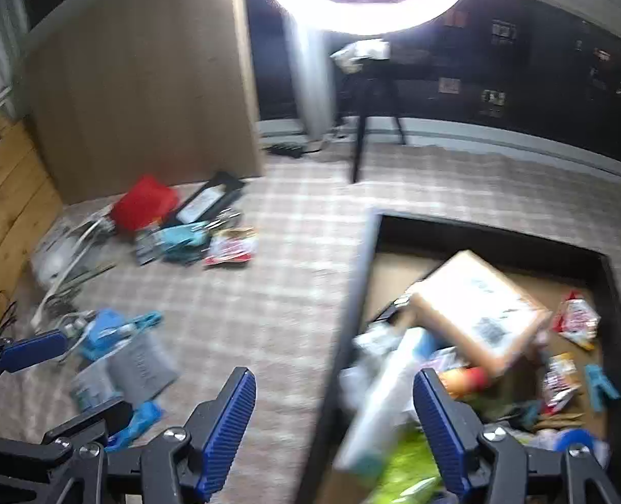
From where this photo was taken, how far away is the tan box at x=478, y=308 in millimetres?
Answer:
248 mm.
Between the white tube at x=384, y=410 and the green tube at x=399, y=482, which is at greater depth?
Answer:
The white tube.
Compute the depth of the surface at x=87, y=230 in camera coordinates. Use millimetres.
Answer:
476 mm.
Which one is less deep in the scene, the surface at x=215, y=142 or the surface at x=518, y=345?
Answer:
The surface at x=518, y=345.
